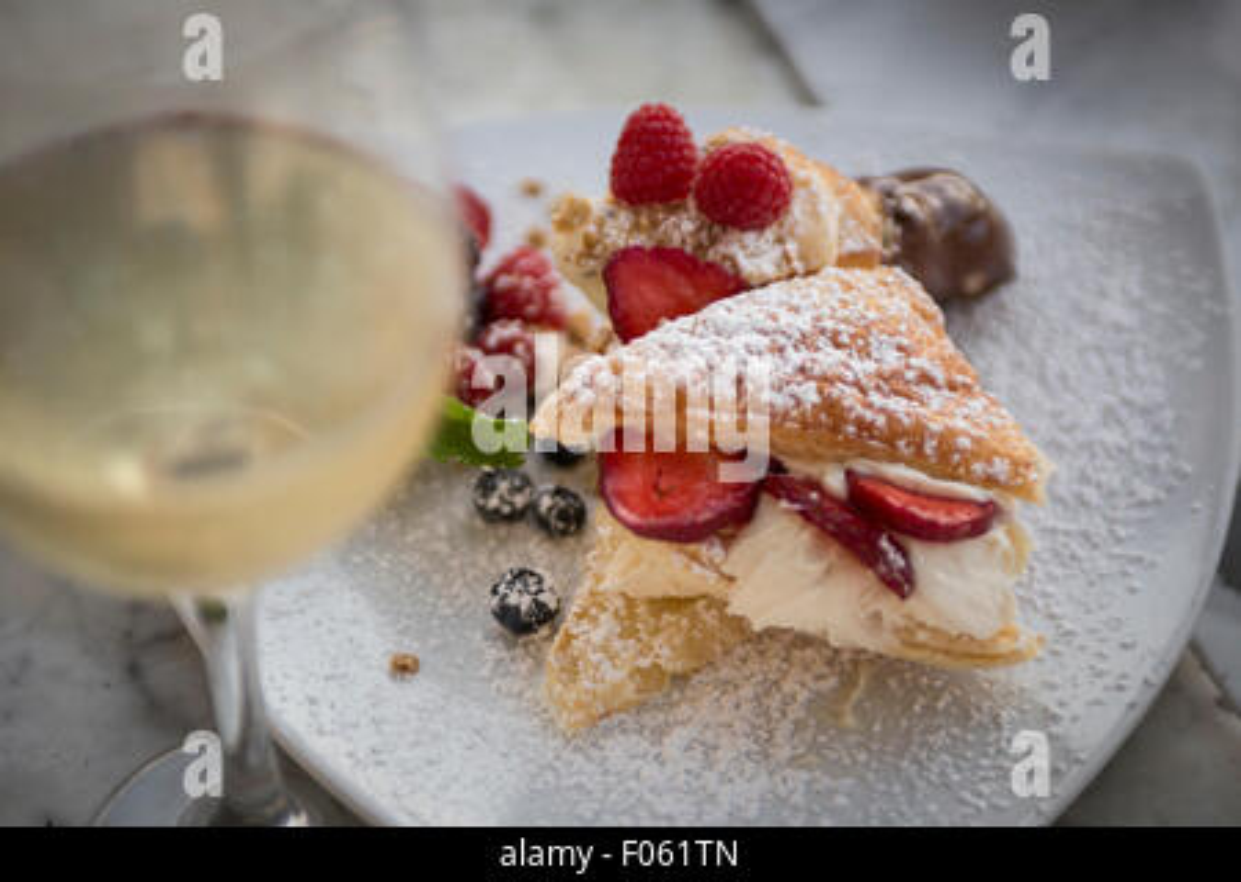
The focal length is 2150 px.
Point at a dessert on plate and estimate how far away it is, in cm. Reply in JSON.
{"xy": [820, 500], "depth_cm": 42.2}
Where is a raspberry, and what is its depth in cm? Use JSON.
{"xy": [654, 158], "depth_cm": 47.2}
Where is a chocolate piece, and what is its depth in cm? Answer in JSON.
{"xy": [944, 232], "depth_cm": 50.5}
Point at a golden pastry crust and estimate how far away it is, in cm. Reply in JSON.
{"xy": [814, 384], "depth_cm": 42.2}
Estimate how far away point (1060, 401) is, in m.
0.49
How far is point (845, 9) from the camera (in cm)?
65.0
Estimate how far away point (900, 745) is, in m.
0.41
